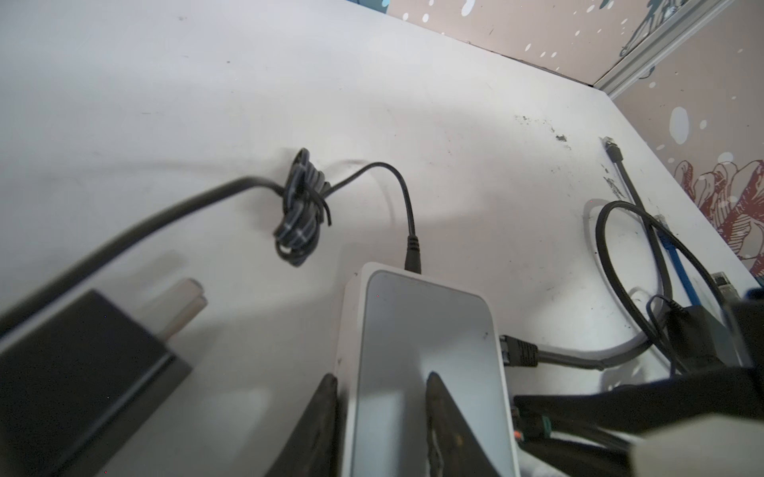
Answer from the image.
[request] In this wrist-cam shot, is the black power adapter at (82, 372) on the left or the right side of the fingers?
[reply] left
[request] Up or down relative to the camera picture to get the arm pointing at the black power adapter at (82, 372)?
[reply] up
